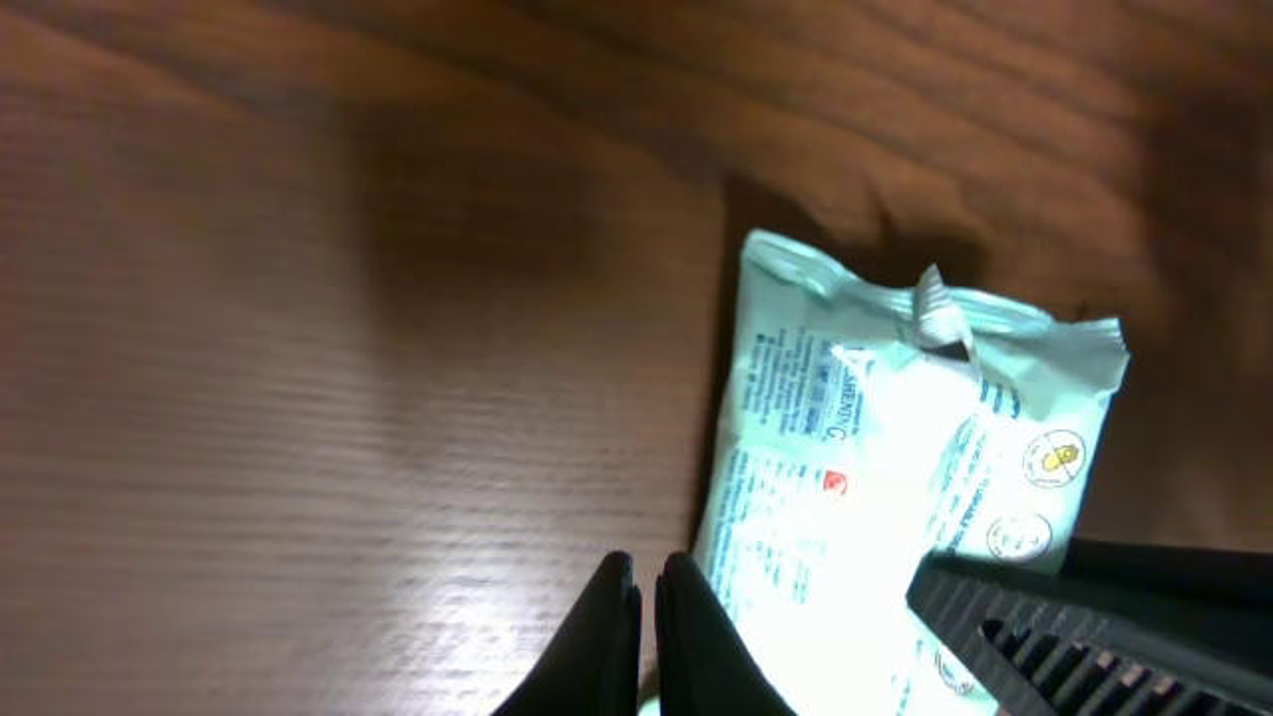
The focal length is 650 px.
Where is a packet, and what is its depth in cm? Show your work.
Position in the image: (917, 396)
Opposite edges: (716, 459), (1068, 533)
Apparent span = √((1068 - 716)² + (533 - 459)²) = 360 px
True span ≈ 7.7 cm
Depth = focal length × true span / apparent span = 650 × 7.7 / 360 = 13.9 cm
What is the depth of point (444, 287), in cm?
13.8
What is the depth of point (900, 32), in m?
0.154
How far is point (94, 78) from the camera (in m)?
0.116
